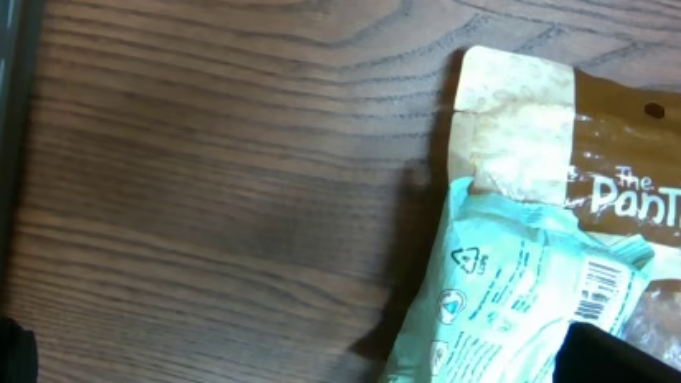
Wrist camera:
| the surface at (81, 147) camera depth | 9 inches |
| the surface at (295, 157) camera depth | 9 inches |
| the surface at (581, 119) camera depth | 8 inches |
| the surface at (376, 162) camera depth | 9 inches |
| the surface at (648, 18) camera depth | 9 inches |
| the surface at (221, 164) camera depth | 9 inches |
